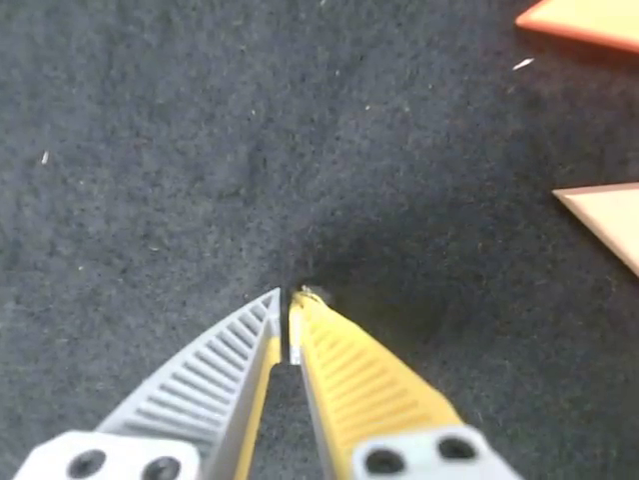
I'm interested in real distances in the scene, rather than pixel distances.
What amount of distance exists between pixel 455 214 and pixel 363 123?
3.4 cm

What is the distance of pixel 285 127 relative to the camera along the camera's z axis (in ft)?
0.371

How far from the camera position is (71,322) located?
0.427ft

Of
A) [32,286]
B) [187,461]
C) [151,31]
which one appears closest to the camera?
[187,461]

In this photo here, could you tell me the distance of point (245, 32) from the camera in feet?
0.350

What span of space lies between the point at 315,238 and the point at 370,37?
51mm

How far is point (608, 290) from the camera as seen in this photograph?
127 millimetres

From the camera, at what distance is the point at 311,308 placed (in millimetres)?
115

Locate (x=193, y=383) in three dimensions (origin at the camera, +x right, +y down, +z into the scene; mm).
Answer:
(-23, 30, 90)

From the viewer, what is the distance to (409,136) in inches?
4.48

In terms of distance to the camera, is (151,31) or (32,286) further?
(32,286)

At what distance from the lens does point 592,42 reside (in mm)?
107

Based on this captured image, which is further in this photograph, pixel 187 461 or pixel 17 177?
pixel 17 177

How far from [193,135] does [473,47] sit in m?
0.071

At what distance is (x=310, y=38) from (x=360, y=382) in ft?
0.255

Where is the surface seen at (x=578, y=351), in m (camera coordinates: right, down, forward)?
(0.079, 0.034, 0.133)

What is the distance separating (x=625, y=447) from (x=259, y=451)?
11.7cm

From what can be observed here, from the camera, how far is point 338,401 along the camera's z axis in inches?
3.44

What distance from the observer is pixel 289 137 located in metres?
0.114

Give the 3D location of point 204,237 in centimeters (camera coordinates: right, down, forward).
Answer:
(-2.8, 0.1, 12.2)

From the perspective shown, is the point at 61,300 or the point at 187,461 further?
the point at 61,300

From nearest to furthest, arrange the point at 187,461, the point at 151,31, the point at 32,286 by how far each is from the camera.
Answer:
the point at 187,461 < the point at 151,31 < the point at 32,286

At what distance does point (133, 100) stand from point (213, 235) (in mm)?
39
